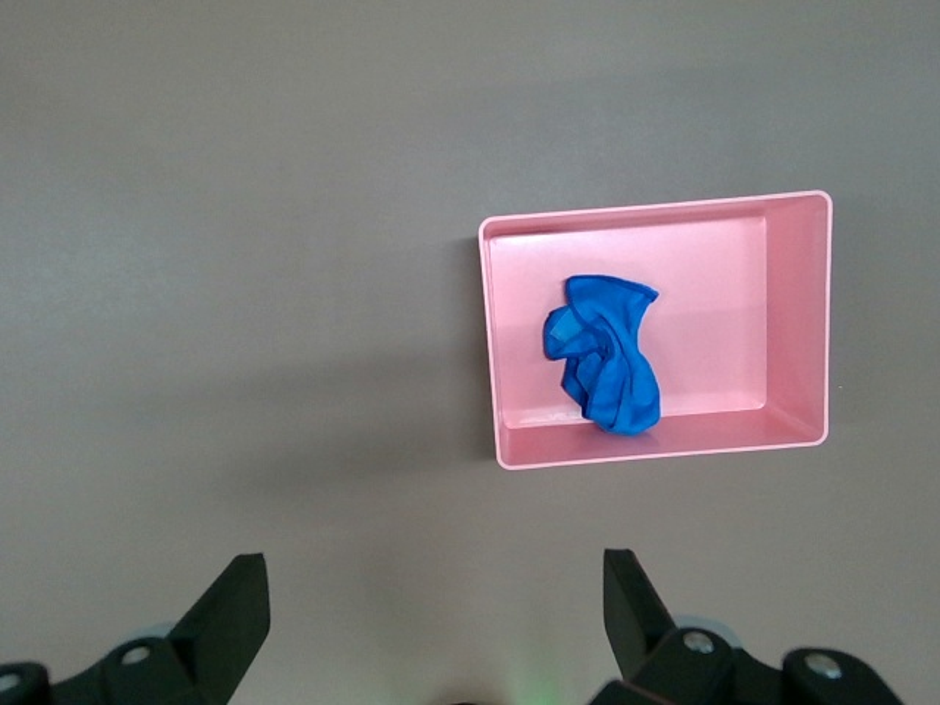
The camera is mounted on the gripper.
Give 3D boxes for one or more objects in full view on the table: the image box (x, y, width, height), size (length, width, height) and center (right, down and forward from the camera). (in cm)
pink plastic bin: [479, 191, 352, 278]; [32.8, 25.2, 8.1]; [18.3, -2.3, 58.5] cm

